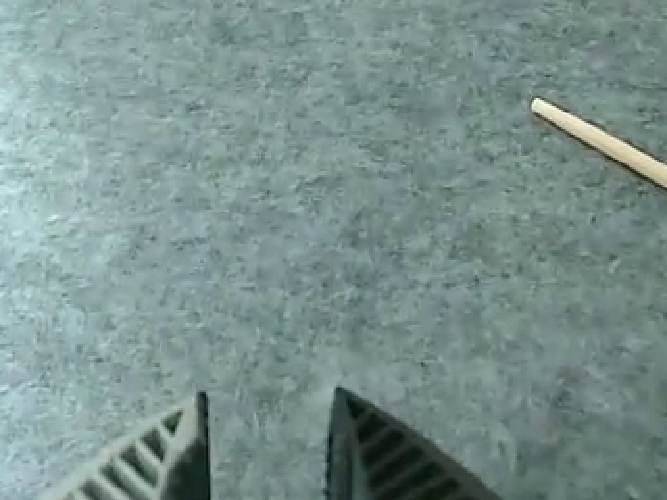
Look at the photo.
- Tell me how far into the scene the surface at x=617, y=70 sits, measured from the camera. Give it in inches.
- 12.0 inches.
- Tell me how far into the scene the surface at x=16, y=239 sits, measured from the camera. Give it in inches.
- 11.1 inches.
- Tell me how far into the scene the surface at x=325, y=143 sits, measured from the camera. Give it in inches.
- 11.6 inches.
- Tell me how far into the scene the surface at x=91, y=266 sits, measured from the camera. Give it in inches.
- 10.7 inches.
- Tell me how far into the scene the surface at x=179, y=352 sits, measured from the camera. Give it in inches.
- 9.9 inches.
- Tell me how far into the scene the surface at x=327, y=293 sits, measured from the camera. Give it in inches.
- 10.2 inches.
